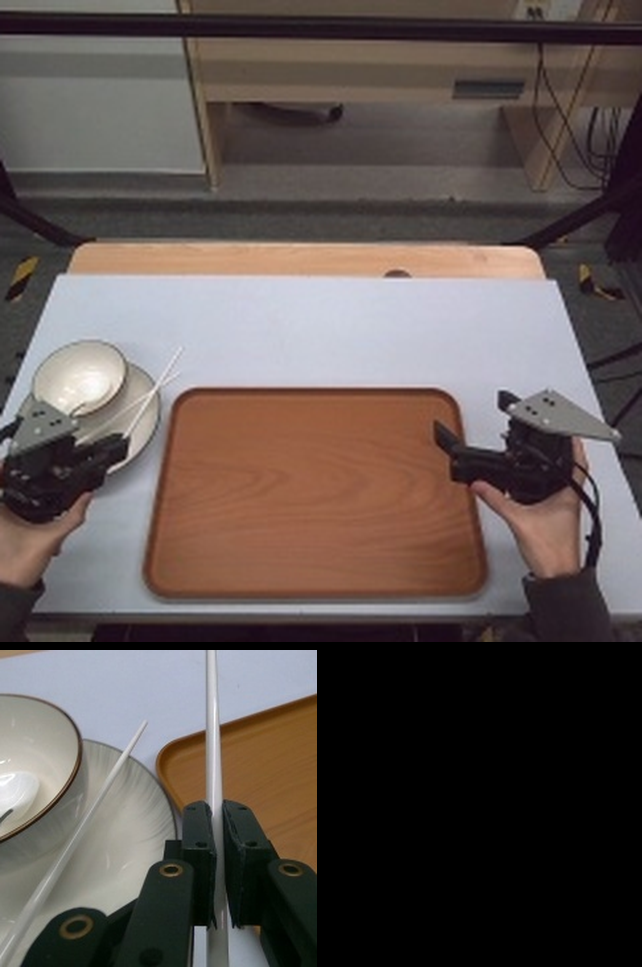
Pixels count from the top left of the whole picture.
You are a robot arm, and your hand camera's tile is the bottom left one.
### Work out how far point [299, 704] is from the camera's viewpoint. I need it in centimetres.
Around 28.5 cm.

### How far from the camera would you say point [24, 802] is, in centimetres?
Around 19.8 cm.

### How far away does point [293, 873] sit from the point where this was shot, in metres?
Around 0.067 m.

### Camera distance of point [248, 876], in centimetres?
Around 7.5 cm.

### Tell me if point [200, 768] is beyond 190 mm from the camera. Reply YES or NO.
YES.

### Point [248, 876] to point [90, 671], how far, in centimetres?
Around 32.8 cm.

